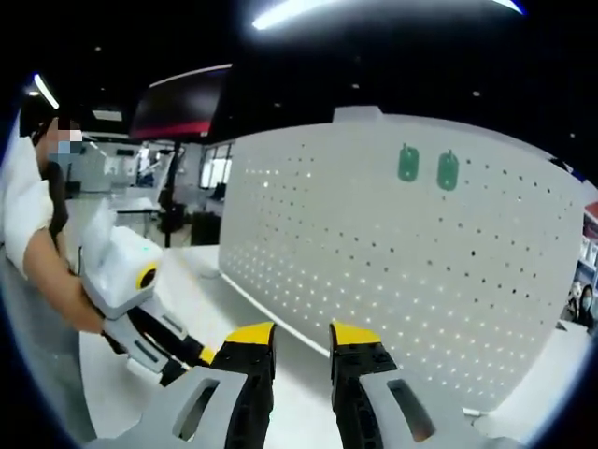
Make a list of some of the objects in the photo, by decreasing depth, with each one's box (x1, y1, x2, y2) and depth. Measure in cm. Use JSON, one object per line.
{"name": "black television screen", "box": [130, 65, 232, 139], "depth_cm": 60.2}
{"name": "green tag", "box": [398, 143, 420, 182], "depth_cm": 20.7}
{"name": "green tag", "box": [437, 150, 459, 191], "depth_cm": 17.8}

